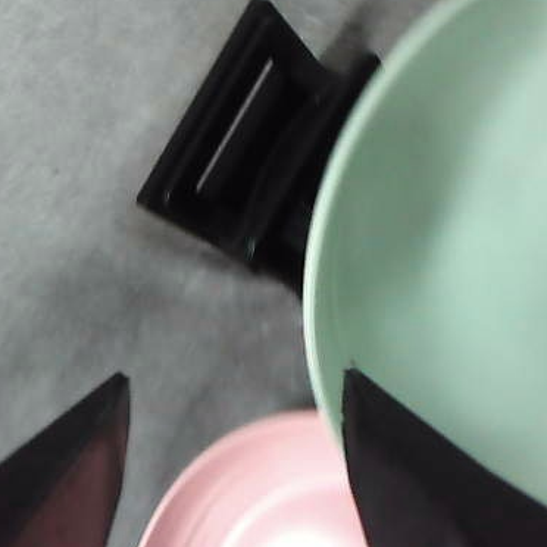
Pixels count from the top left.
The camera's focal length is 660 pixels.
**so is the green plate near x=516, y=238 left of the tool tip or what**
No

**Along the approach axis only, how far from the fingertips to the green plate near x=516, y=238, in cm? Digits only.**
12.1

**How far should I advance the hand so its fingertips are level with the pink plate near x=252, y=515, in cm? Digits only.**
15.3

